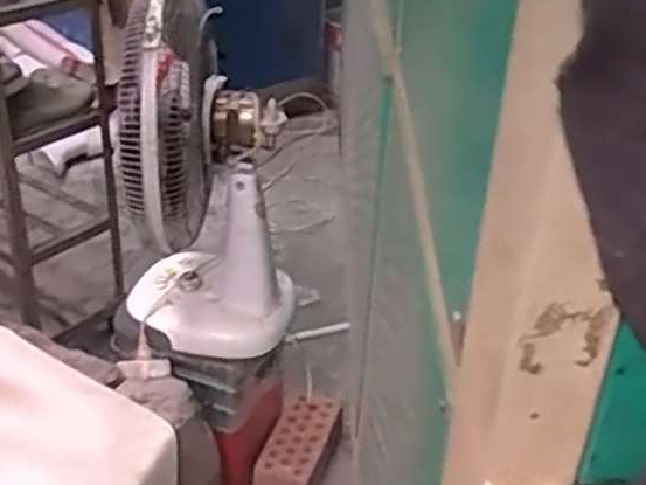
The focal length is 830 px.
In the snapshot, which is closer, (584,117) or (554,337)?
(584,117)

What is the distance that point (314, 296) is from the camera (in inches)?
82.24

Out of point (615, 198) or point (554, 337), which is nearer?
point (615, 198)

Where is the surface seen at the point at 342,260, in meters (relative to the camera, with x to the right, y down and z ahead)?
(0.051, 0.045, 2.112)

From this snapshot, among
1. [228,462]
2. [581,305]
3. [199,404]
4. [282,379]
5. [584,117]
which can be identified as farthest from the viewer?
[282,379]

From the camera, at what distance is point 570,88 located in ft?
1.058

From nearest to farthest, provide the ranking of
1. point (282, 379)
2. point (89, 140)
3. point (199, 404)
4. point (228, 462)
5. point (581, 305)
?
point (581, 305), point (199, 404), point (228, 462), point (282, 379), point (89, 140)

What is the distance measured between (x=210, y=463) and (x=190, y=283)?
0.305 metres

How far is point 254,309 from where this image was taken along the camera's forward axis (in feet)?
4.640

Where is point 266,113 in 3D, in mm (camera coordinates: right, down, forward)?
(-85, -195, 1267)

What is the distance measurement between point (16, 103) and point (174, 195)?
47.8 cm

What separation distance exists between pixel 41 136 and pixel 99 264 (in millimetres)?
535

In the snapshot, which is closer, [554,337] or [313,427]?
[554,337]

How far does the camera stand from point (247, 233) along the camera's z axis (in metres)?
1.366

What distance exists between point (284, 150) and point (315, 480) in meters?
1.508

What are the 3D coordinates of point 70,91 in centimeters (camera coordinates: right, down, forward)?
(-48.7, -29.1, 161.9)

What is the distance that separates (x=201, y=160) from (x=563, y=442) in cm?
94.4

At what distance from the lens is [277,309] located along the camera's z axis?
1423 millimetres

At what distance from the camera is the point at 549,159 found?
35.1cm

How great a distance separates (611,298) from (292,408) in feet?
4.207

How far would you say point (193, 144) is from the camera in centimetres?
127.8

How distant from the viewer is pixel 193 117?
1.289 m

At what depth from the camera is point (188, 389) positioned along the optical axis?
1.342 m
